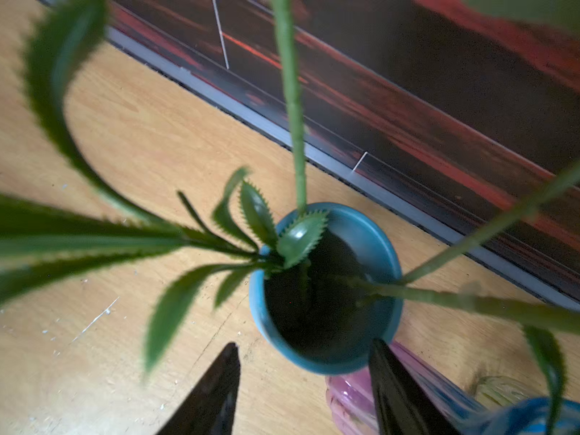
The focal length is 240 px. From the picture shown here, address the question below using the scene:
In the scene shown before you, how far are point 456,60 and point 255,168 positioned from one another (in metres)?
0.25

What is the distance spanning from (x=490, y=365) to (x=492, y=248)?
0.15 meters

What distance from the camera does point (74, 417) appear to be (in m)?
0.26

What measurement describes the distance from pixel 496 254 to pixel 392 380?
1.295ft

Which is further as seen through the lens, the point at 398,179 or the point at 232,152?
the point at 232,152

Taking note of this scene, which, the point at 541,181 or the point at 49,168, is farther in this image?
the point at 49,168

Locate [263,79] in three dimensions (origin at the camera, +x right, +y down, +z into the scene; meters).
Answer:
(-0.033, -0.167, 0.316)

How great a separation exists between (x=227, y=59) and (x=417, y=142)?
25.7 cm

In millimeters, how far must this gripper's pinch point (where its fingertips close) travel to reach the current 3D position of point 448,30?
229

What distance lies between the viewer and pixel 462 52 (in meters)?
0.18

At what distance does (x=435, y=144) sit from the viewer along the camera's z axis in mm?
260

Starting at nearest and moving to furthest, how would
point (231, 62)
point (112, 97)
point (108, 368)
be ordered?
point (108, 368)
point (231, 62)
point (112, 97)

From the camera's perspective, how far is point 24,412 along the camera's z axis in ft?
0.83

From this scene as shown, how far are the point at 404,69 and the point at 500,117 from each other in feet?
0.30

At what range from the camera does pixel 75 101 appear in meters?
0.35

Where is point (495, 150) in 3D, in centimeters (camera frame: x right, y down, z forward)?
(20.1, -6.1, 22.9)

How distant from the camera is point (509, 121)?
20.3cm

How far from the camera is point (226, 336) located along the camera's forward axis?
11.42 inches

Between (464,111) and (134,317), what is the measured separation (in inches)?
15.63

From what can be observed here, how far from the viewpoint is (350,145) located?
12.99 inches

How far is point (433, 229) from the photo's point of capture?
0.35 m

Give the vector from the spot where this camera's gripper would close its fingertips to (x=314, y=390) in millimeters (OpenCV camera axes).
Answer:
(24, 138, 188)

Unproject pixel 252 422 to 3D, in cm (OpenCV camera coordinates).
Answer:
(-4.1, 20.9, 27.0)

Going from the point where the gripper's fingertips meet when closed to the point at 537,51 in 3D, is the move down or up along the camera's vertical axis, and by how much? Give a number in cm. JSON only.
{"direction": "up", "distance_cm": 15.6}

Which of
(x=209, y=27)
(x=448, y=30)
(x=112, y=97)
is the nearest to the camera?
(x=448, y=30)

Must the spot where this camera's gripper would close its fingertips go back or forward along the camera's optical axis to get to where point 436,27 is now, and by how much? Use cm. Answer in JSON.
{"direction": "forward", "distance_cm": 8.3}

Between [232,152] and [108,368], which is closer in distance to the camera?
[108,368]
